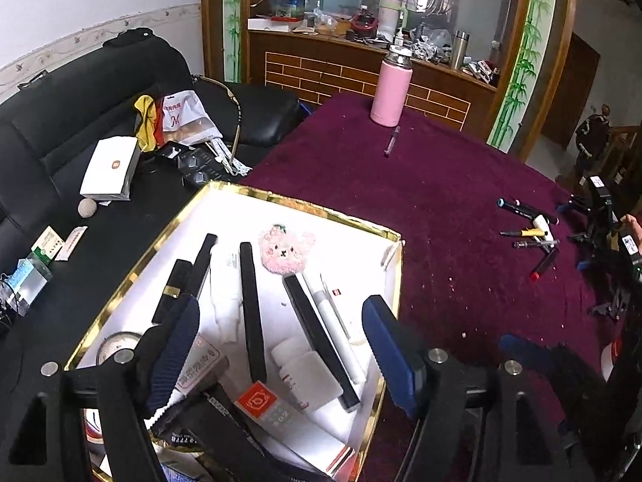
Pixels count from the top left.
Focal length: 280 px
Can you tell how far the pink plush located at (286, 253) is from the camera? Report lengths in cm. 27.3 centimetres
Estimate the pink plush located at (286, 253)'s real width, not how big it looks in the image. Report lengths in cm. 5.0 centimetres
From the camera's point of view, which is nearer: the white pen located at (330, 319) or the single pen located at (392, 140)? the white pen
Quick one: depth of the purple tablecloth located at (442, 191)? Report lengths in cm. 41.7 centimetres
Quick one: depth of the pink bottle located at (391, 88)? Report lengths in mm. 501 millimetres
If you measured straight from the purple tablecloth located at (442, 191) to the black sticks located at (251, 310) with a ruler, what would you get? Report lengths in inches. 14.6 inches
